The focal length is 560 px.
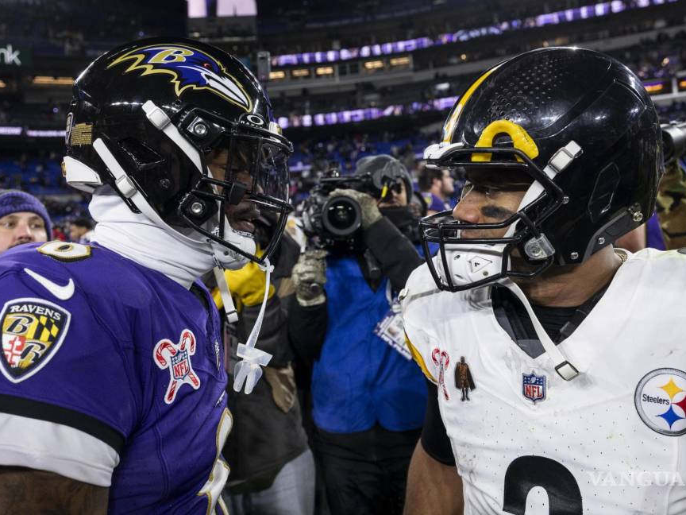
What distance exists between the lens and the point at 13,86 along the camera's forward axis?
1329 inches

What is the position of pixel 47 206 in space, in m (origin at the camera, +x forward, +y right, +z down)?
(25.17, -13.43, -2.32)

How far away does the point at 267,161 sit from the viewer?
1.60 meters

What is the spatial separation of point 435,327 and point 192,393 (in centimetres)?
68

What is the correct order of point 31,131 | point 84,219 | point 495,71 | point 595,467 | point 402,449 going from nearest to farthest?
1. point 595,467
2. point 495,71
3. point 402,449
4. point 84,219
5. point 31,131

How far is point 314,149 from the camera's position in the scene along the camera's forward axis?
1411 inches

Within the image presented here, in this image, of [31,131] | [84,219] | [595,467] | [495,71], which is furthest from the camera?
[31,131]

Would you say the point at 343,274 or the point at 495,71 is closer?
the point at 495,71

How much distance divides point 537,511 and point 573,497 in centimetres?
9

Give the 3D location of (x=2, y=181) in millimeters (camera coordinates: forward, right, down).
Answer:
(29775, -18285, -4073)

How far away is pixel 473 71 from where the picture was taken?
34.5 metres

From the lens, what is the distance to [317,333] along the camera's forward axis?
2669mm

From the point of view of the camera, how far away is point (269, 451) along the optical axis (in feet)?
8.03

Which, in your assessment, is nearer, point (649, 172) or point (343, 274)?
point (649, 172)

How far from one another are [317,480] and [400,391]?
972 millimetres

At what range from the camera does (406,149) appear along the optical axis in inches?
1217

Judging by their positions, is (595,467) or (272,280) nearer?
(595,467)

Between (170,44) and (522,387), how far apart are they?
1.27 metres

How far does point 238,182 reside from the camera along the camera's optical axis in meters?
1.41

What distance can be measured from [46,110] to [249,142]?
37.9 metres

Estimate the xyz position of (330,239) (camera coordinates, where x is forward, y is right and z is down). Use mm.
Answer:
(2670, -59, -86)

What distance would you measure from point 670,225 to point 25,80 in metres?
39.0

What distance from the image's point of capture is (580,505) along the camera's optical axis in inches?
49.2
